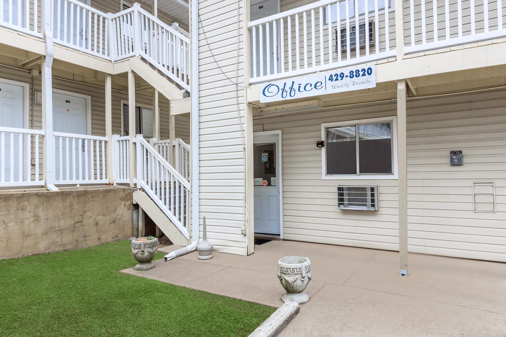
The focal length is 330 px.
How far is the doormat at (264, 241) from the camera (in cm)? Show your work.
Edges: (254, 238), (272, 240)
Physical size ≈ 36.0 cm
Size in pixels = √((272 − 254)² + (240 − 238)²) = 18 px
Depth = focal length × physical size ÷ size in pixels = 330 × 36.0 ÷ 18 = 660.0 cm
